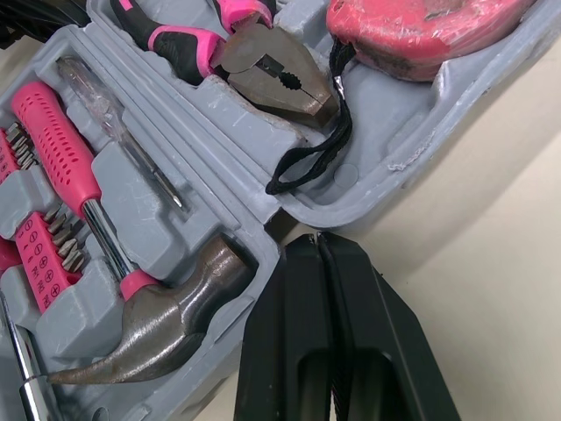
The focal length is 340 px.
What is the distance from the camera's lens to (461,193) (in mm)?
97

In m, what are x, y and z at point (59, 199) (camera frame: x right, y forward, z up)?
(-0.098, 0.152, 0.005)

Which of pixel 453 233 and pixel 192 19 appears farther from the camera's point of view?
pixel 192 19

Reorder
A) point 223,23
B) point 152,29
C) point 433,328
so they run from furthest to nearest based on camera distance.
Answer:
point 152,29, point 223,23, point 433,328

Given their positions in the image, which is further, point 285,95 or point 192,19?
point 192,19

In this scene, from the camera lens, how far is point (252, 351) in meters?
0.061

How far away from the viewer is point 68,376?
0.106 meters

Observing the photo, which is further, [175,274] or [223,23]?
[223,23]

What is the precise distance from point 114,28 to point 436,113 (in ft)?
0.536

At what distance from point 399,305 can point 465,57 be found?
0.230ft

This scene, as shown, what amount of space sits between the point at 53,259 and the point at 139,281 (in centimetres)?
4.6

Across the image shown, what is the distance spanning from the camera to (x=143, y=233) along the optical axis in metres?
0.122

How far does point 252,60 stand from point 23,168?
0.127 metres

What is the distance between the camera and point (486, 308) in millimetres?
86

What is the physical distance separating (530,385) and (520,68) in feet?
0.283

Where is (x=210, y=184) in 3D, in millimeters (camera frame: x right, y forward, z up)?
(-23, 115, 9)

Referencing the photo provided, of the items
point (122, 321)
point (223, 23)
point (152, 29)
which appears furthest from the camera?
point (152, 29)

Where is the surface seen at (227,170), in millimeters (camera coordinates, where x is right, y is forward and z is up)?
(-18, 114, 13)

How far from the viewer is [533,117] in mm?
97

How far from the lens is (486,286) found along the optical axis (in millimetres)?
87

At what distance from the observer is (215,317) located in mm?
98

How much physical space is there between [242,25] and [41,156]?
0.111 m

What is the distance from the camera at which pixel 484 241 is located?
0.091 m
